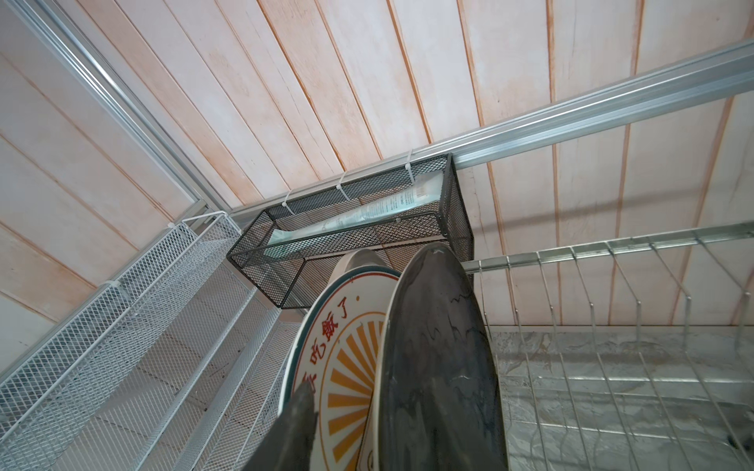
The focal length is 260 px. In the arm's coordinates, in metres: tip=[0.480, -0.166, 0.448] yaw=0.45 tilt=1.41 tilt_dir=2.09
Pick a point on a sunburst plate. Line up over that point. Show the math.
Sunburst plate: at (346, 367)
Going straight down, the gripper lands at: (372, 401)
Offset right in the image ≈ -0.037 m
Offset up in the image ≈ 0.047 m
Image right, in the arm's axes = (cos(yaw), sin(yaw)) = (cos(0.45), sin(0.45)) = (0.900, 0.435)
Image up, in the arm's axes = (-sin(yaw), cos(yaw)) = (-0.435, 0.900)
Move = offset right · image right + offset up · image up = -0.037 · (0.900, 0.435) + 0.047 · (-0.435, 0.900) = (-0.054, 0.026) m
Goal = tip + move = (0.480, -0.166) + (-0.054, 0.026) = (0.426, -0.140) m
Distance to move = √((-0.054)² + 0.026²) = 0.060 m
Lined up before the move (within 0.02 m)? 0.060 ≥ 0.02, so no
